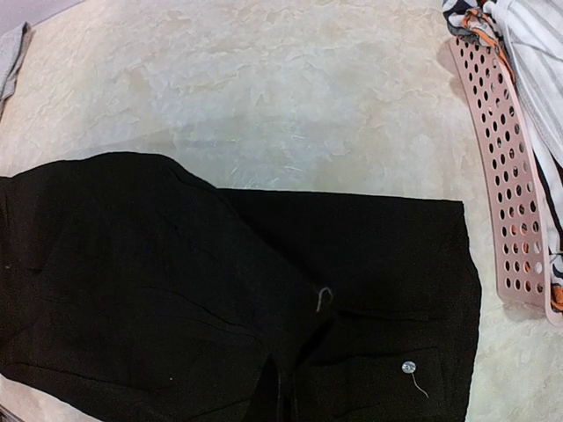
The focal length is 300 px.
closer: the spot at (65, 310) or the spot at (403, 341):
spot at (403, 341)
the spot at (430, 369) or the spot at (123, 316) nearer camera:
spot at (430, 369)
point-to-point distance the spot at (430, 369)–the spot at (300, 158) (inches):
8.5
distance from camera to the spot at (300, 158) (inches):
10.4
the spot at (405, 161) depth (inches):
9.9
